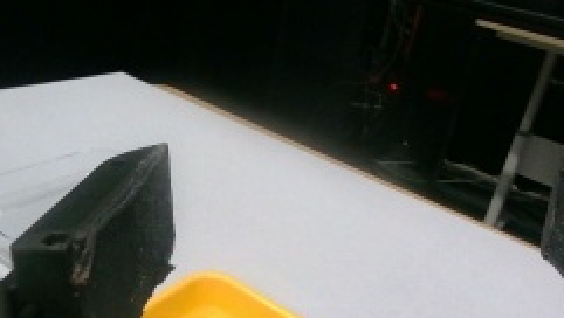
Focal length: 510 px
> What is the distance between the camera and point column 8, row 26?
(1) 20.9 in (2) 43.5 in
(2)
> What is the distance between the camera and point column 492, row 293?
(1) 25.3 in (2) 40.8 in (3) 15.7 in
(3)
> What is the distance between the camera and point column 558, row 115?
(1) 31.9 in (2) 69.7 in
(2)
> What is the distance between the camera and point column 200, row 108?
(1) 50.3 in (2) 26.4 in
(2)
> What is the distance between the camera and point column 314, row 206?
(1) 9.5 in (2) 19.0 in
(2)
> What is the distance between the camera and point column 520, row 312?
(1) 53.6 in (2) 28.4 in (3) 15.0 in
(3)
